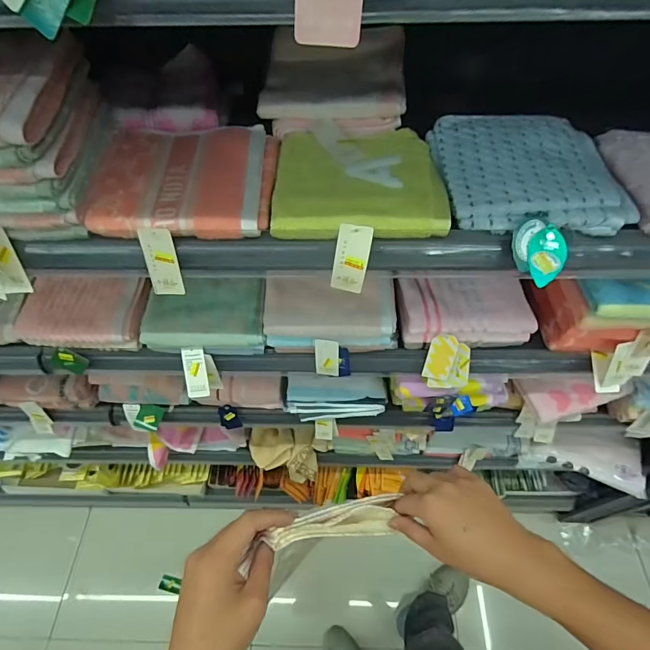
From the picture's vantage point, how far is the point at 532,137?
0.479m

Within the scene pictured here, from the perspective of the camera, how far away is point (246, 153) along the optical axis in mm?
473

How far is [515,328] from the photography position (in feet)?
1.910

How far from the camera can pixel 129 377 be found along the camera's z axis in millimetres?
793

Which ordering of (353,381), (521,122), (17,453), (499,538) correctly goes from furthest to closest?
(17,453) > (353,381) > (521,122) > (499,538)

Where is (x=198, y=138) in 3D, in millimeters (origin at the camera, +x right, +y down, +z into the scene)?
(-156, -229, 495)

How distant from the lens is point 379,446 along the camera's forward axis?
102.1 cm

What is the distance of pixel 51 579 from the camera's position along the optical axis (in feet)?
5.567

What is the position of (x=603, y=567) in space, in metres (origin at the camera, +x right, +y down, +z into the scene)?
(0.962, 0.840, 1.392)

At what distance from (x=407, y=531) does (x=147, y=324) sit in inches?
18.06

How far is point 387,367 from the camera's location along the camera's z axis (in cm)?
65.6

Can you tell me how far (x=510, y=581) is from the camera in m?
0.334

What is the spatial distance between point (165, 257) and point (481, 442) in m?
0.921

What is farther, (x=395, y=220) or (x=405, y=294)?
(x=405, y=294)

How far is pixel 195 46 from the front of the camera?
1.885 ft

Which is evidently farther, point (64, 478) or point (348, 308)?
point (64, 478)

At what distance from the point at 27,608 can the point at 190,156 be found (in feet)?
5.876

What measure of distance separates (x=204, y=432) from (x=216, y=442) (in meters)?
0.046

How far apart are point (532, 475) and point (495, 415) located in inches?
24.01

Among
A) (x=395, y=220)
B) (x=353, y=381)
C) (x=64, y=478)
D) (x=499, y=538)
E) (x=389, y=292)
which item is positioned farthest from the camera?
(x=64, y=478)

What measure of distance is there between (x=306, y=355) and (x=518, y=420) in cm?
48.3

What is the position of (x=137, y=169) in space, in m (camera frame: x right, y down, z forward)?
(-0.219, -0.181, 0.469)

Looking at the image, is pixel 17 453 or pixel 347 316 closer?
pixel 347 316
